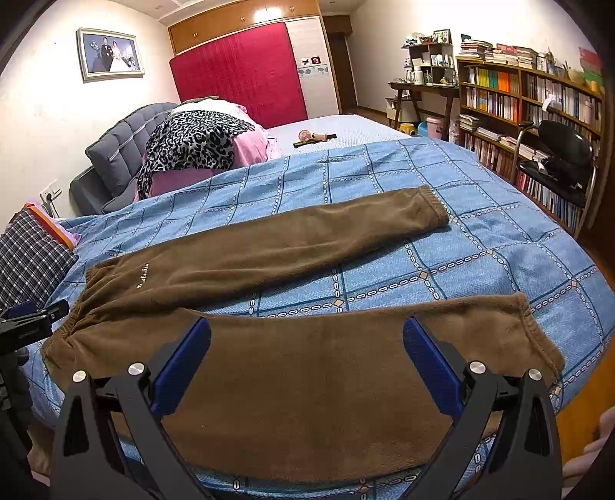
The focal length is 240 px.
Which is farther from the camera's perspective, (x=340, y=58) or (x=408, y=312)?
(x=340, y=58)

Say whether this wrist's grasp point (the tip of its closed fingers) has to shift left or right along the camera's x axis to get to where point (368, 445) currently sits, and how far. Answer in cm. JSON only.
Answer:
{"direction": "right", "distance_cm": 6.0}

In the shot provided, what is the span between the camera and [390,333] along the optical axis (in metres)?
0.25

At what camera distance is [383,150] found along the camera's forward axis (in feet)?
2.23

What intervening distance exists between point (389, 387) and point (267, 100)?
3.67 metres

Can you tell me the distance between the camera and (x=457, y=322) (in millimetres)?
232

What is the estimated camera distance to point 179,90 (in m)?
2.62

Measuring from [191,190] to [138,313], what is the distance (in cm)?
49.6

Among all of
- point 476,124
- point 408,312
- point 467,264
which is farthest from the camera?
point 476,124

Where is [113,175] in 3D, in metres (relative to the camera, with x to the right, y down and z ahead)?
(-1.257, -0.504, 1.109)

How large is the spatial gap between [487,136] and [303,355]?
247.9 cm

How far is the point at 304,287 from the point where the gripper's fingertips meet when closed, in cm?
23.6

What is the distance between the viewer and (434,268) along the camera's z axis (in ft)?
1.04

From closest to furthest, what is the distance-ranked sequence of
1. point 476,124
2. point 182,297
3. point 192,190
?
point 182,297
point 192,190
point 476,124

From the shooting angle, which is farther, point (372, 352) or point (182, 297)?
point (182, 297)

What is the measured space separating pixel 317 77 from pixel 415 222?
3.88 m

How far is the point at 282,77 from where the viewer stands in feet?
9.08

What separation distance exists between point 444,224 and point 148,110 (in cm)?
243.4

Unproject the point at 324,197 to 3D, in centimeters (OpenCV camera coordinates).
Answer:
(5.0, -13.5, 57.3)

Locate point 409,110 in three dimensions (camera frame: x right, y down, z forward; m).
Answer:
(1.571, -2.115, 2.819)

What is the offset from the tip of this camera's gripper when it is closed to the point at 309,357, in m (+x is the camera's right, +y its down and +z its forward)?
(0.005, 0.084, 0.122)

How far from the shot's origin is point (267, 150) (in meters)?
1.50

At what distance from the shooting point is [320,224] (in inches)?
18.54

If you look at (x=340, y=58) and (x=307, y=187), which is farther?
(x=340, y=58)

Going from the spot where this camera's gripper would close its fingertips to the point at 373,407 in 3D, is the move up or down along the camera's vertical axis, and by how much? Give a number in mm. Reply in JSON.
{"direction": "down", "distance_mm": 119}

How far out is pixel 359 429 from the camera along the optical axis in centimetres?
17.7

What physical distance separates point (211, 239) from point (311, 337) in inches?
14.00
